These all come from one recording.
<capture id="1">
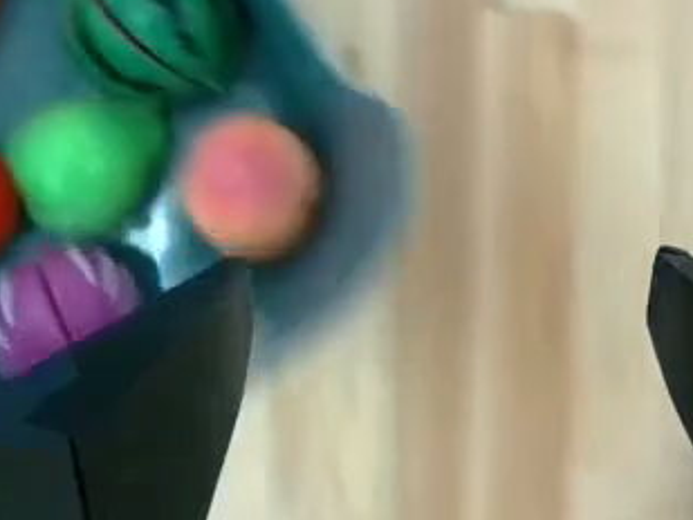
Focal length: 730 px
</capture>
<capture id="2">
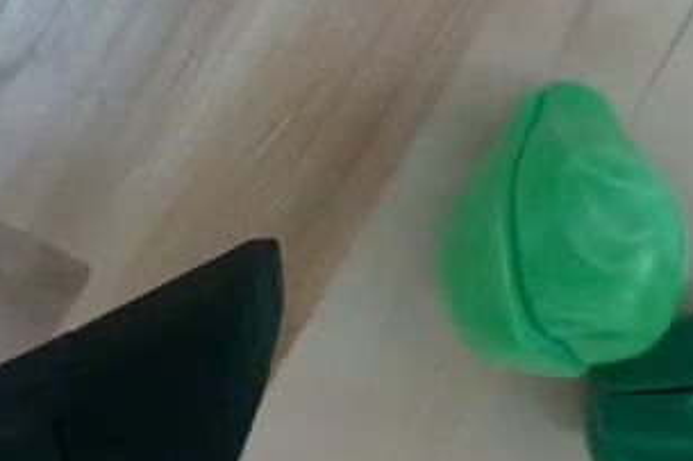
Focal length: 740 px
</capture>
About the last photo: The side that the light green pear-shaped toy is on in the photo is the right.
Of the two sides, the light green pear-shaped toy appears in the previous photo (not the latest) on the left.
